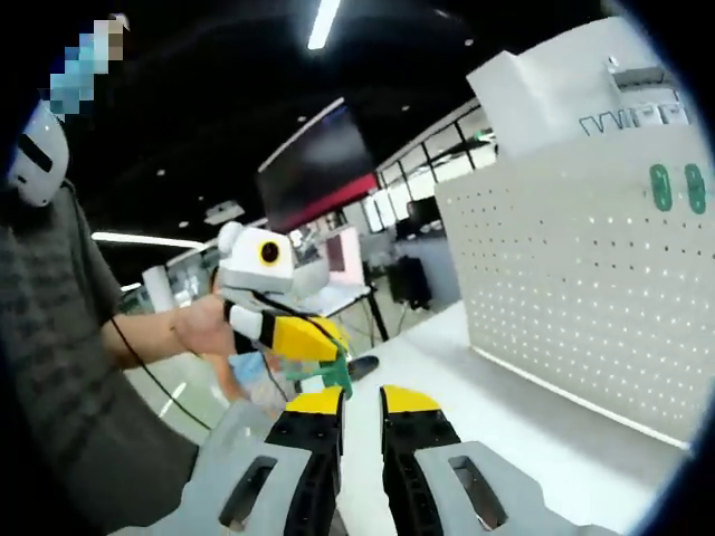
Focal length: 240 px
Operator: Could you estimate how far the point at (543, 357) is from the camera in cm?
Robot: about 28.8 centimeters
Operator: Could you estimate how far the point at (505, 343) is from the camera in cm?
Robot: about 37.7 centimeters
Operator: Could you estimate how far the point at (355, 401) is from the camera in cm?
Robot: about 46.2 centimeters
